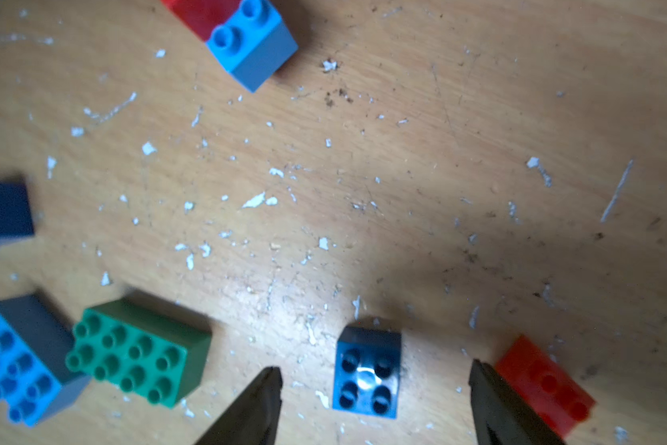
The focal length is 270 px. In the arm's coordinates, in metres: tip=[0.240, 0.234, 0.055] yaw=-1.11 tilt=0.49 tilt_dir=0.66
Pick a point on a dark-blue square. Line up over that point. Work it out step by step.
Dark-blue square: at (368, 354)
Spot straight below the gripper: (377, 341)
Error right in the picture ≈ -0.004 m
Error up in the picture ≈ -0.006 m
Picture right, in the arm's axes = (cos(yaw), sin(yaw)) = (cos(-1.11), sin(-1.11)) = (0.445, -0.896)
Picture up, in the arm's axes = (-sin(yaw), cos(yaw)) = (0.896, 0.445)
Move = error right × picture right + error up × picture up = -0.004 × (0.445, -0.896) + (-0.006) × (0.896, 0.445) = (-0.007, 0.001) m
New position = tip + move = (0.240, 0.234) + (-0.007, 0.001) = (0.233, 0.235) m
Length of the move = √((-0.007)² + 0.001²) = 0.007 m
Lined up before moving (within 0.02 m)? 0.007 < 0.02, so yes
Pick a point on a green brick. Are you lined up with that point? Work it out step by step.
Green brick: at (136, 349)
Spot straight below the gripper: (377, 341)
Error right in the picture ≈ -0.126 m
Error up in the picture ≈ -0.009 m
Picture right, in the arm's axes = (cos(yaw), sin(yaw)) = (cos(-1.11), sin(-1.11)) = (0.445, -0.896)
Picture up, in the arm's axes = (-sin(yaw), cos(yaw)) = (0.896, 0.445)
Move = error right × picture right + error up × picture up = -0.126 × (0.445, -0.896) + (-0.009) × (0.896, 0.445) = (-0.064, 0.109) m
New position = tip + move = (0.240, 0.234) + (-0.064, 0.109) = (0.176, 0.343) m
Length of the move = √((-0.064)² + 0.109²) = 0.126 m
Lined up (within 0.02 m)? 0.126 ≥ 0.02, so no
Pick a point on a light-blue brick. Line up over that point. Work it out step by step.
Light-blue brick: at (250, 44)
Spot straight below the gripper: (377, 341)
Error right in the picture ≈ -0.051 m
Error up in the picture ≈ 0.121 m
Picture right, in the arm's axes = (cos(yaw), sin(yaw)) = (cos(-1.11), sin(-1.11)) = (0.445, -0.896)
Picture up, in the arm's axes = (-sin(yaw), cos(yaw)) = (0.896, 0.445)
Move = error right × picture right + error up × picture up = -0.051 × (0.445, -0.896) + 0.121 × (0.896, 0.445) = (0.086, 0.100) m
New position = tip + move = (0.240, 0.234) + (0.086, 0.100) = (0.326, 0.334) m
Length of the move = √(0.086² + 0.100²) = 0.132 m
Lined up before moving (within 0.02 m)? 0.132 ≥ 0.02, so no
